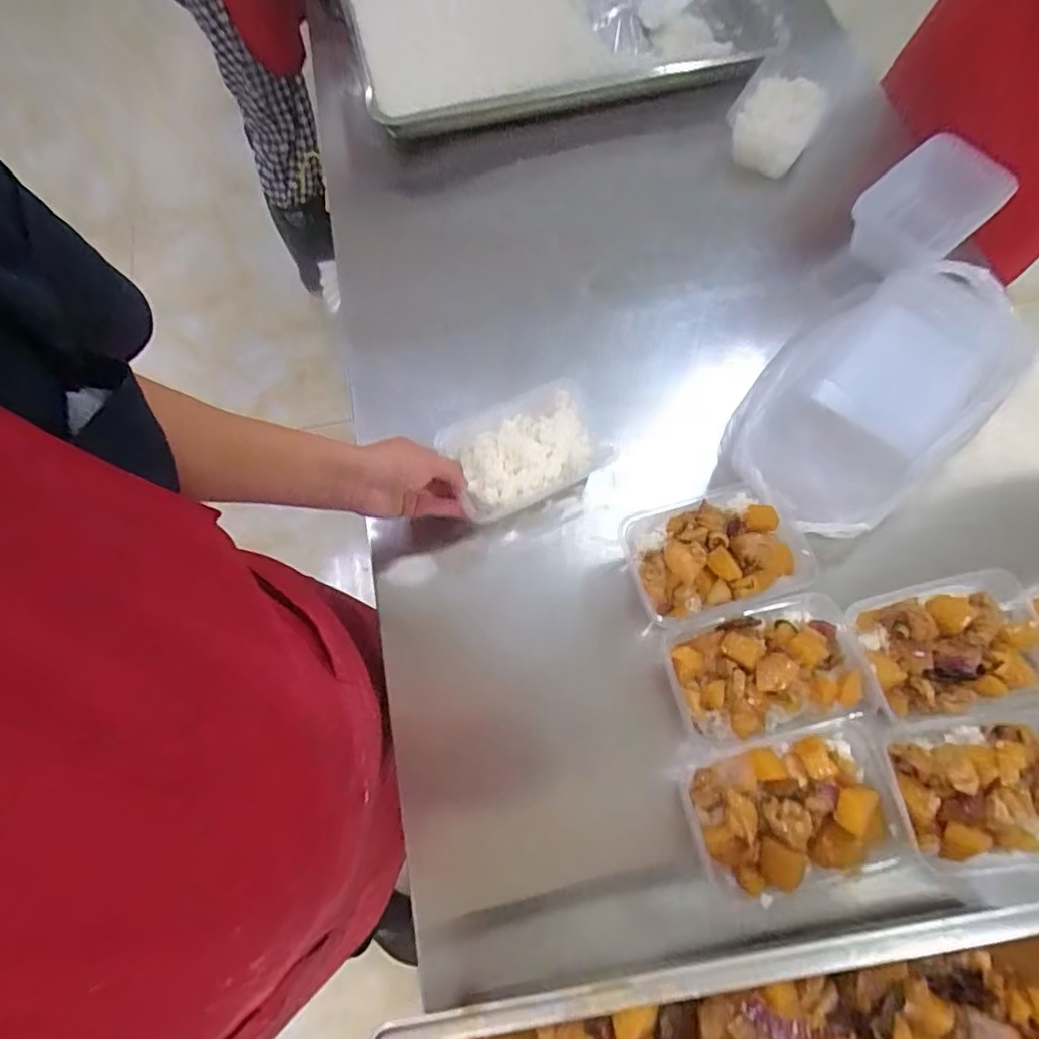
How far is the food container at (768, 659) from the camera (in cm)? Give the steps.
Endpoints: (675, 700), (855, 649)
Physical span ≈ 16.9 cm
Span in pixels = √((855 − 675)² + (700 − 649)²) = 187 px
Focal length ≈ 620 px
Depth = focal length × physical span / span in pixels = 620 × 16.9 / 187 = 56.0 cm
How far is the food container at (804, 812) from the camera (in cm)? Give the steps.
Endpoints: (696, 845), (886, 785)
Physical span ≈ 16.3 cm
Span in pixels = √((886 − 696)² + (845 − 785)²) = 199 px
Depth = focal length × physical span / span in pixels = 620 × 16.3 / 199 = 50.8 cm
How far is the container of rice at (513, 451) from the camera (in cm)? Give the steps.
Endpoints: (467, 511), (611, 444)
Physical span ≈ 16.8 cm
Span in pixels = √((611 − 467)² + (511 − 444)²) = 159 px
Depth = focal length × physical span / span in pixels = 620 × 16.8 / 159 = 65.5 cm
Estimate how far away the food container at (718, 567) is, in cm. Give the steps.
Endpoints: (636, 587), (803, 534)
Physical span ≈ 16.8 cm
Span in pixels = √((803 − 636)² + (587 − 534)²) = 175 px
Depth = focal length × physical span / span in pixels = 620 × 16.8 / 175 = 59.5 cm
